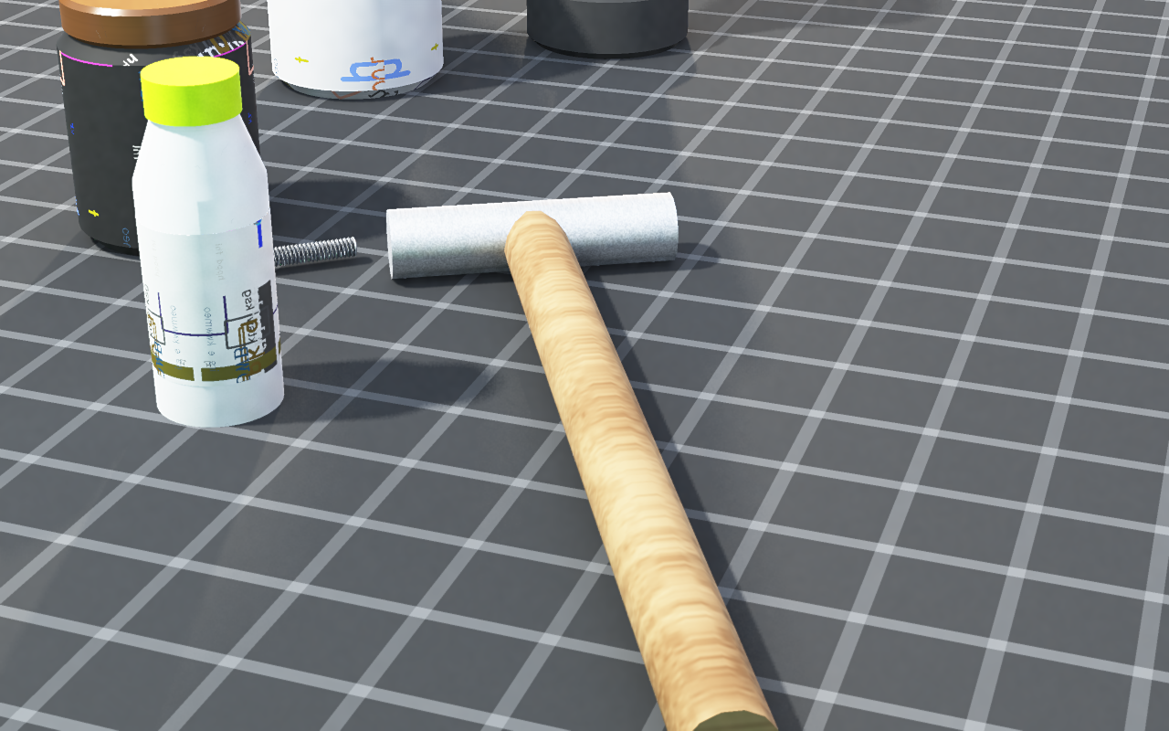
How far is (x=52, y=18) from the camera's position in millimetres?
1041

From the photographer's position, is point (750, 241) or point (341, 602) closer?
point (341, 602)

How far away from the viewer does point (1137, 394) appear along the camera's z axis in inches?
24.89

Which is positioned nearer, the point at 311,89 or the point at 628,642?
the point at 628,642

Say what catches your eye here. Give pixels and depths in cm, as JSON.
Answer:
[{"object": "hammer", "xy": [605, 427], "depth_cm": 55.8}]

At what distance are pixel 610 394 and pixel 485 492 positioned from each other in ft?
0.160

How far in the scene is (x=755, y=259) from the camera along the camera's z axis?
73.6cm

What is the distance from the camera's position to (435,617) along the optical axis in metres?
0.512

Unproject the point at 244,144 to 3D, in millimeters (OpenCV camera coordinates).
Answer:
(-106, -69, 584)

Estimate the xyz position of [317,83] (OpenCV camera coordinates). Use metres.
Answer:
(-0.130, -0.137, 0.907)

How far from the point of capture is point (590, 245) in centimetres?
71.4

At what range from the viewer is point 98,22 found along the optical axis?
69.5cm

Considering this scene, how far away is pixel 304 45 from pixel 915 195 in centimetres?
30.6

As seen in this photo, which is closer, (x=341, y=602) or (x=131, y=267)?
(x=341, y=602)

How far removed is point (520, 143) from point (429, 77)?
0.094 metres

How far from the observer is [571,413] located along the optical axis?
578 mm

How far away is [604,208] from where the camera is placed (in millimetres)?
717

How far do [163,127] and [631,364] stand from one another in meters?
0.181
